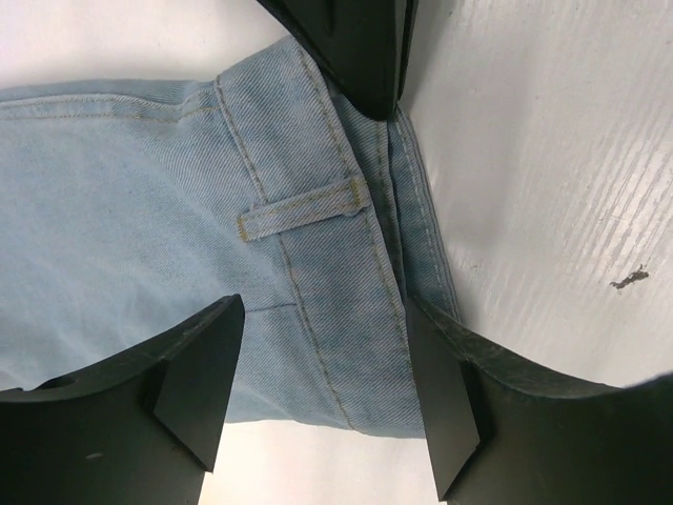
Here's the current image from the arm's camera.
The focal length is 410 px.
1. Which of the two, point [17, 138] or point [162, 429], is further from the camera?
point [17, 138]
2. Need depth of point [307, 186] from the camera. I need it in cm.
15.9
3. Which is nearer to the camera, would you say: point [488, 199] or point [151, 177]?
point [488, 199]
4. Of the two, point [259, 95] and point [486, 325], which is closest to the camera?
point [259, 95]
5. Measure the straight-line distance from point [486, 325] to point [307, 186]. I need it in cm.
10.0
